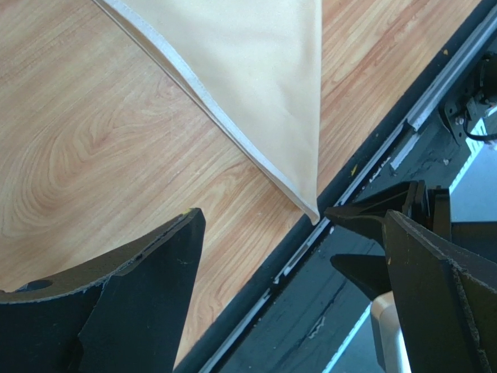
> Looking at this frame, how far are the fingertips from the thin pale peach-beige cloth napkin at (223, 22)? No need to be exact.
0.19 meters
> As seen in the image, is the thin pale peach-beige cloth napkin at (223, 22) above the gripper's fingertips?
yes
